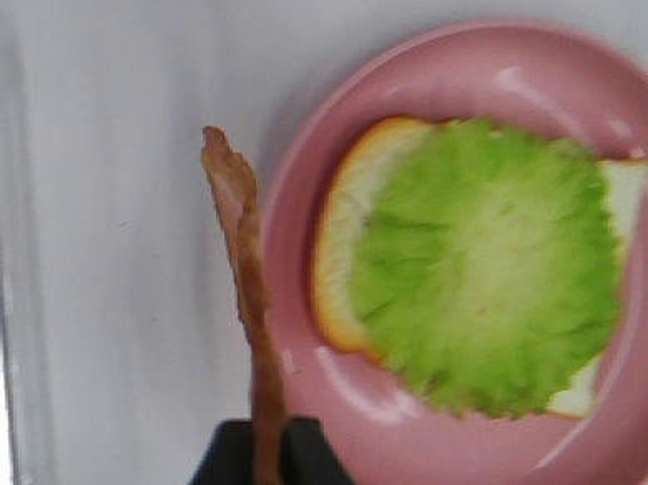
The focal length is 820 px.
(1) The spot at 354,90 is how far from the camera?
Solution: The camera is 31.3 cm from the spot at 354,90.
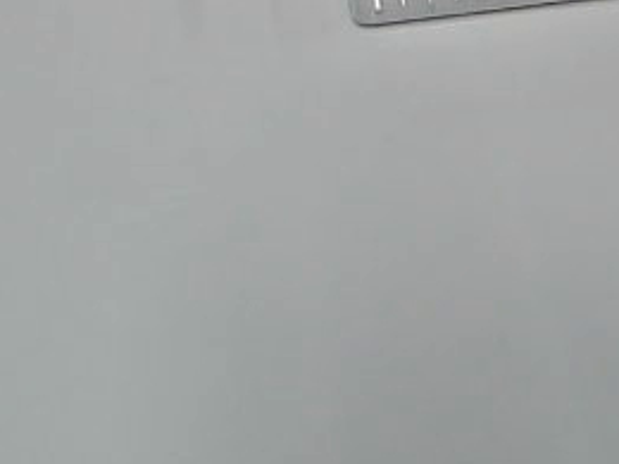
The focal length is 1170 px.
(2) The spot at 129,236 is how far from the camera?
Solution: The camera is 42.8 cm from the spot at 129,236.
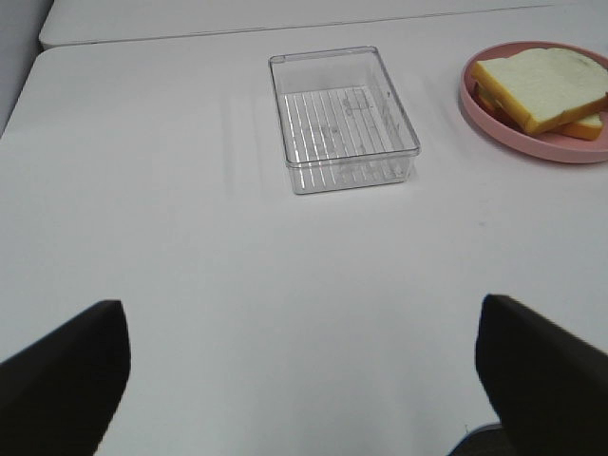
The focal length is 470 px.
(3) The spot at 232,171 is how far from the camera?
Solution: The camera is 50.7 cm from the spot at 232,171.
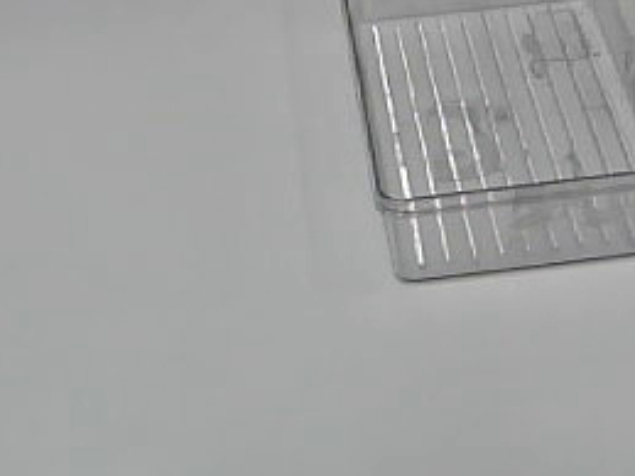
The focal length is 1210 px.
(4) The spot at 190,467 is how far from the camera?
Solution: The camera is 42.8 cm from the spot at 190,467.
